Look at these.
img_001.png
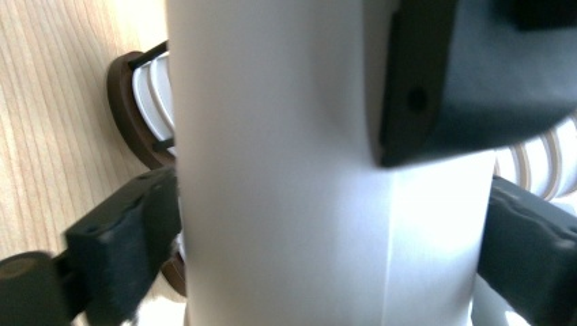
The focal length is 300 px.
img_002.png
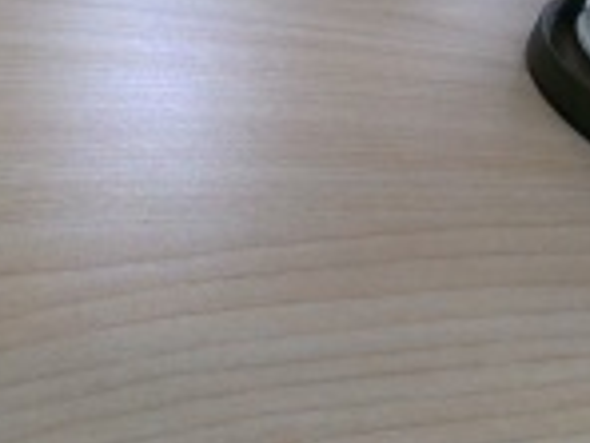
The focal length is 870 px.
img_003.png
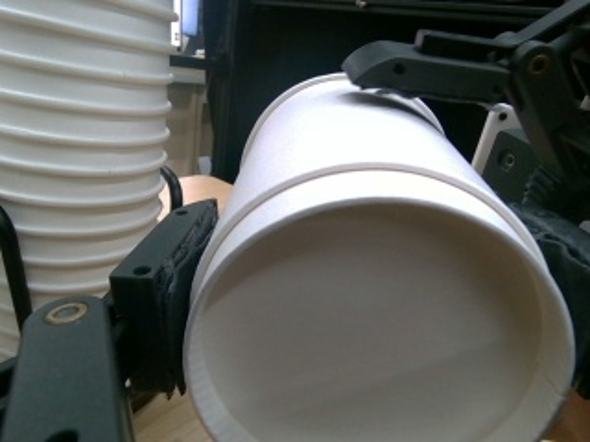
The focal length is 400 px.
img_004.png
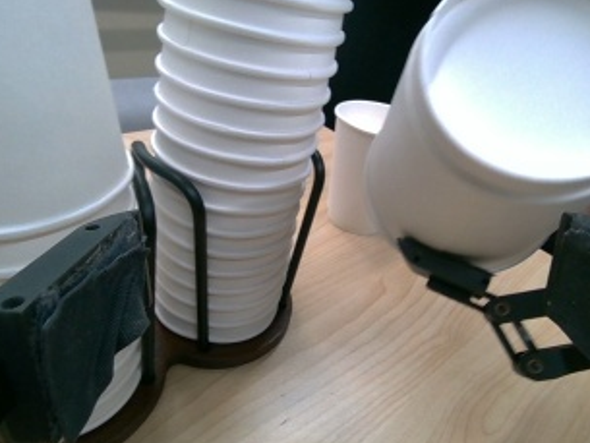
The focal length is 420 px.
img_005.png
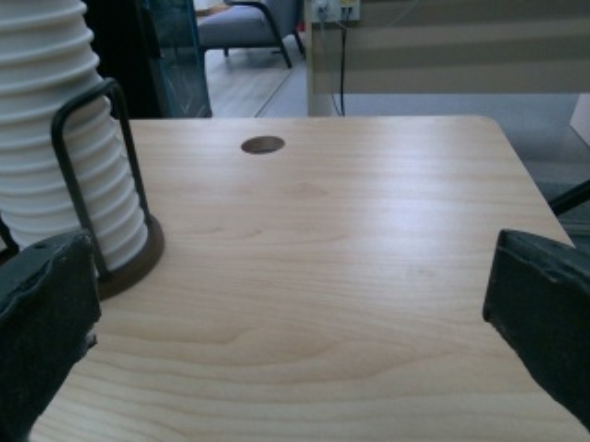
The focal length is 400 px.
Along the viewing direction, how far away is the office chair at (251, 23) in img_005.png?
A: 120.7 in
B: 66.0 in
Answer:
A
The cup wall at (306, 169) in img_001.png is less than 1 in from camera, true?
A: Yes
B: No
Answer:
B
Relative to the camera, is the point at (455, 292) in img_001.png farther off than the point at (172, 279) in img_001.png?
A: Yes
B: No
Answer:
B
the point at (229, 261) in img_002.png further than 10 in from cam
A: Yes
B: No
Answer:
B
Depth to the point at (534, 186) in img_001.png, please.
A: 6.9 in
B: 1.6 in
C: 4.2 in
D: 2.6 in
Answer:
A
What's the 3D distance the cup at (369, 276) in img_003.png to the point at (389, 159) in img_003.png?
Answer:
0.8 in
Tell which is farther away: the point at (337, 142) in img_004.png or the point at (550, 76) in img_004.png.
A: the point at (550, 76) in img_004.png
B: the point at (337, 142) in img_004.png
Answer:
B
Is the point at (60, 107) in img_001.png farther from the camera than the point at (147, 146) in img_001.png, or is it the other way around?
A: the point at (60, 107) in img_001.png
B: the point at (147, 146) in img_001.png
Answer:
B
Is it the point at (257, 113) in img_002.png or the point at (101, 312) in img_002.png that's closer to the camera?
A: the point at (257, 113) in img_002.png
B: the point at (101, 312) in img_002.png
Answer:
B
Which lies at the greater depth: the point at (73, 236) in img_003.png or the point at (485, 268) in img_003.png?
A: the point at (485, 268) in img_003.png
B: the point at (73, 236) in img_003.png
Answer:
B
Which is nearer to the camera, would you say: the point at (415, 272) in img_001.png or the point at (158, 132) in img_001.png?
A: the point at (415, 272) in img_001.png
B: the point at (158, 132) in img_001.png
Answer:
A
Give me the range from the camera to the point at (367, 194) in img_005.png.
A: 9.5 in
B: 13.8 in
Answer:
B
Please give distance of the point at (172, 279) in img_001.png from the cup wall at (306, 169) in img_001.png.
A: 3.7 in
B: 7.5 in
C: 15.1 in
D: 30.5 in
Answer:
B
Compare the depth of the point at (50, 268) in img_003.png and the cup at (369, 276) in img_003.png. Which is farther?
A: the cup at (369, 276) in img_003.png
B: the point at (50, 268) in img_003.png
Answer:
B
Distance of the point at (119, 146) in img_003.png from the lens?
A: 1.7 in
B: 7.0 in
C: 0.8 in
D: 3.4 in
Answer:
B
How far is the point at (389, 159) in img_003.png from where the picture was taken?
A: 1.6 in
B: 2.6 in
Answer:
B
